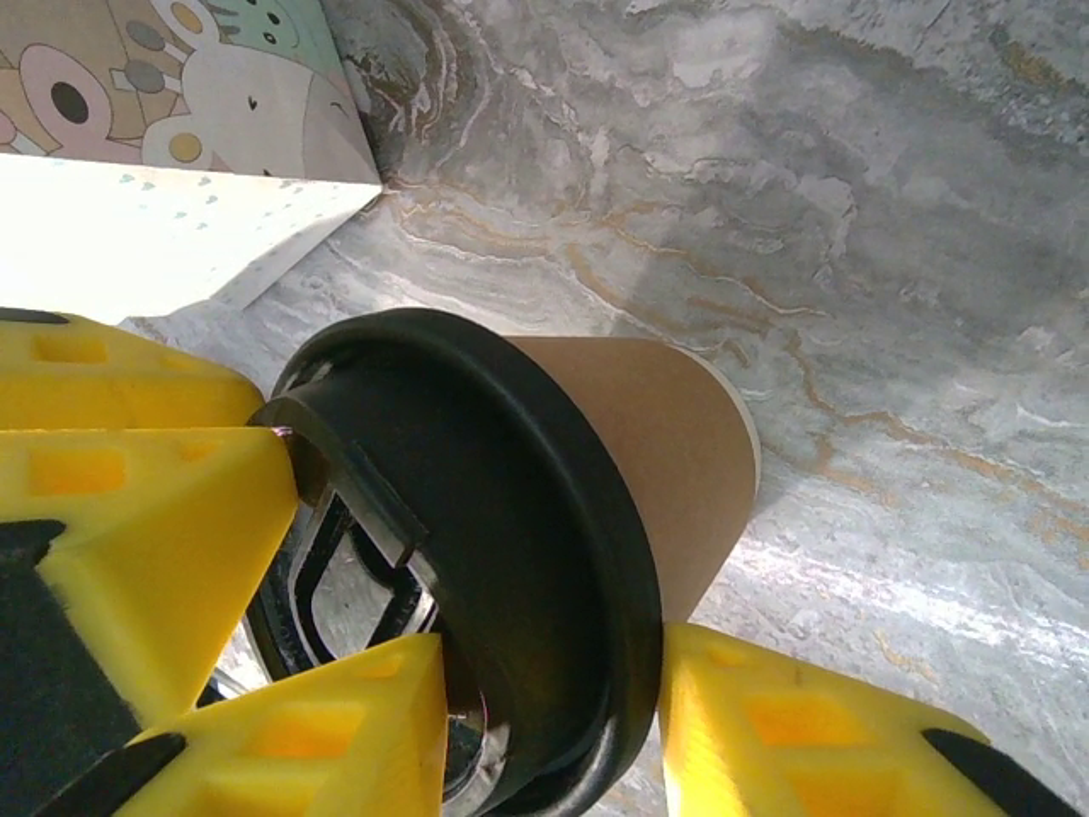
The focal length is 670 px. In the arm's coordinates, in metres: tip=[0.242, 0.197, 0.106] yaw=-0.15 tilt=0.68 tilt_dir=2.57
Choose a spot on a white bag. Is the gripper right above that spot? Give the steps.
White bag: pixel (171, 189)
Going straight down, the gripper lands at: (554, 660)
Error right in the image ≈ -0.136 m
Error up in the image ≈ 0.081 m
Image right, in the arm's axes = (cos(yaw), sin(yaw)) = (cos(-0.15), sin(-0.15)) = (0.989, -0.149)
Image up, in the arm's axes = (-sin(yaw), cos(yaw)) = (0.149, 0.989)
Move = error right × image right + error up × image up = -0.136 × (0.989, -0.149) + 0.081 × (0.149, 0.989) = (-0.122, 0.100) m
New position = tip + move = (0.242, 0.197) + (-0.122, 0.100) = (0.120, 0.297) m
Distance to move = √((-0.122)² + 0.100²) = 0.158 m
Lined up (within 0.02 m)? 0.158 ≥ 0.02, so no
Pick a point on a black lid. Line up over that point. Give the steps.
Black lid: pixel (511, 492)
Going straight down, the gripper lands at: (554, 660)
Error right in the image ≈ -0.003 m
Error up in the image ≈ 0.026 m
Image right, in the arm's axes = (cos(yaw), sin(yaw)) = (cos(-0.15), sin(-0.15)) = (0.989, -0.149)
Image up, in the arm's axes = (-sin(yaw), cos(yaw)) = (0.149, 0.989)
Move = error right × image right + error up × image up = -0.003 × (0.989, -0.149) + 0.026 × (0.149, 0.989) = (0.001, 0.026) m
New position = tip + move = (0.242, 0.197) + (0.001, 0.026) = (0.243, 0.223) m
Distance to move = √(0.001² + 0.026²) = 0.026 m
Lined up before moving (within 0.02 m)? 0.026 ≥ 0.02, so no
